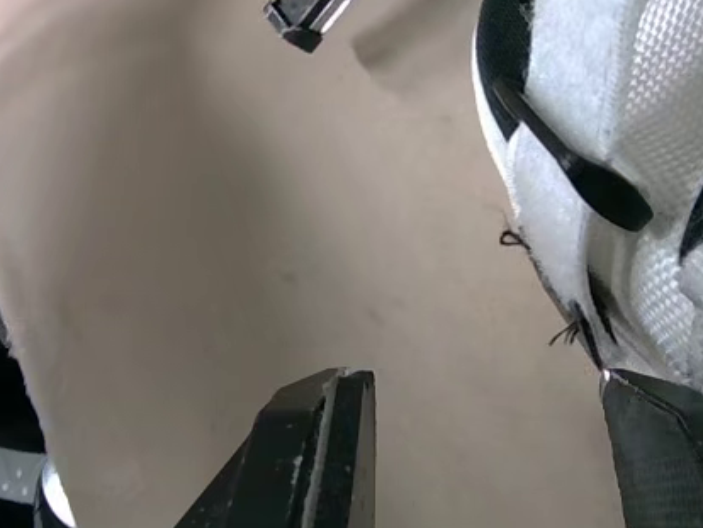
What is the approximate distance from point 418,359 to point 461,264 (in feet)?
0.080

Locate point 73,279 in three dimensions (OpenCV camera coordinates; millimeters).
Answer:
(-84, 5, 209)

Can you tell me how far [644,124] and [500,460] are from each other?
7.6 centimetres

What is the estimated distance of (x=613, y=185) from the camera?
0.260 feet

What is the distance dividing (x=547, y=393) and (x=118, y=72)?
0.180 meters

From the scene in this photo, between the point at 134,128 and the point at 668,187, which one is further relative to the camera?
the point at 134,128

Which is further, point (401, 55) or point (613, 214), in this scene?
point (401, 55)

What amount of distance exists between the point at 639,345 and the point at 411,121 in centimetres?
9.6

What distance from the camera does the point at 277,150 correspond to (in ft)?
0.622

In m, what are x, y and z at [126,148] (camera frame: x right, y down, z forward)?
(-0.070, -0.036, 0.219)

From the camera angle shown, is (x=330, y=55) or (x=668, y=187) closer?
(x=668, y=187)

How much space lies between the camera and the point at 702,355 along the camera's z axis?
7.5 centimetres

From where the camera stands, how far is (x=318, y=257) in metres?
0.172

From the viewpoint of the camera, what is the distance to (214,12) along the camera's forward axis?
0.222 meters

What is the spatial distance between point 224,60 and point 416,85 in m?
0.068

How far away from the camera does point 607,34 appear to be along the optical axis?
0.241 feet

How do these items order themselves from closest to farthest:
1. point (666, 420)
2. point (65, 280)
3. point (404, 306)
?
point (666, 420)
point (404, 306)
point (65, 280)

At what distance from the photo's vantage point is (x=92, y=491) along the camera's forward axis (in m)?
0.177

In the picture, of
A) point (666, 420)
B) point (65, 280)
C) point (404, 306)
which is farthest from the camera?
point (65, 280)

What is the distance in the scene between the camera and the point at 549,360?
0.444 ft

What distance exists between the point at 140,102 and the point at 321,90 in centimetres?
6.8

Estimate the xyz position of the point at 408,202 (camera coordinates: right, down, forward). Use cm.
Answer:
(1.4, -1.5, 16.6)

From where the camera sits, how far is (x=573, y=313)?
112mm
